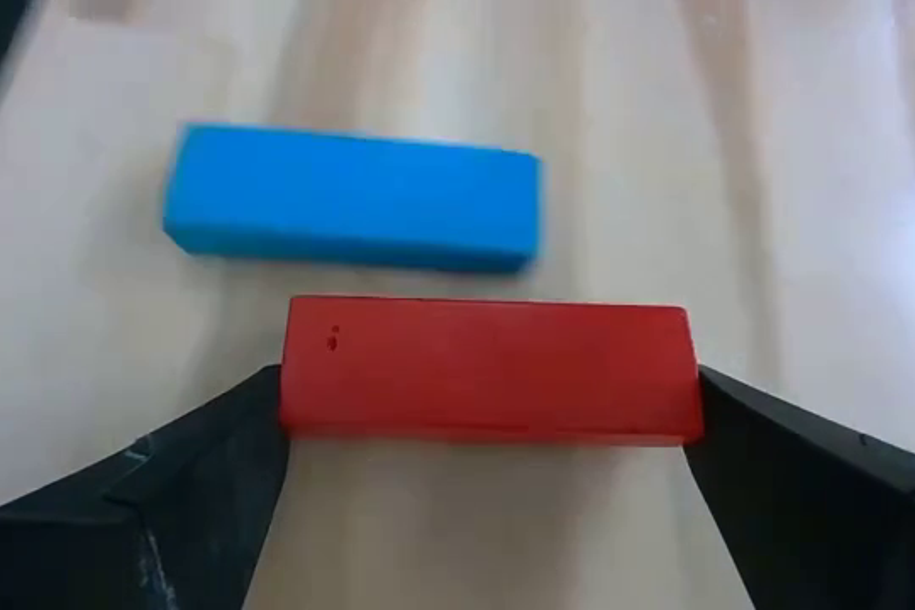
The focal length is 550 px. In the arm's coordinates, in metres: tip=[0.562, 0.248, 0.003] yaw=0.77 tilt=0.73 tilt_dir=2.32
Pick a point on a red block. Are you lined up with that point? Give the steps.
Red block: at (490, 368)
Spot straight below the gripper: (498, 394)
Error right in the image ≈ -0.003 m
Error up in the image ≈ 0.001 m
Image right, in the arm's axes = (cos(yaw), sin(yaw)) = (cos(0.77), sin(0.77)) = (0.718, 0.696)
Image up, in the arm's axes = (-sin(yaw), cos(yaw)) = (-0.696, 0.718)
Move = error right × image right + error up × image up = -0.003 × (0.718, 0.696) + 0.001 × (-0.696, 0.718) = (-0.003, -0.001) m
New position = tip + move = (0.562, 0.248) + (-0.003, -0.001) = (0.559, 0.247) m
Length of the move = √((-0.003)² + (-0.001)²) = 0.003 m
Lined up (within 0.02 m)? 0.003 < 0.02, so yes
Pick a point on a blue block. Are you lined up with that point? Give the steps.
Blue block: at (354, 197)
Spot straight below the gripper: (498, 394)
Error right in the image ≈ -0.030 m
Error up in the image ≈ 0.037 m
Image right, in the arm's axes = (cos(yaw), sin(yaw)) = (cos(0.77), sin(0.77)) = (0.718, 0.696)
Image up, in the arm's axes = (-sin(yaw), cos(yaw)) = (-0.696, 0.718)
Move = error right × image right + error up × image up = -0.030 × (0.718, 0.696) + 0.037 × (-0.696, 0.718) = (-0.047, 0.006) m
New position = tip + move = (0.562, 0.248) + (-0.047, 0.006) = (0.515, 0.254) m
Length of the move = √((-0.047)² + 0.006²) = 0.047 m
Lined up (within 0.02 m)? 0.047 ≥ 0.02, so no
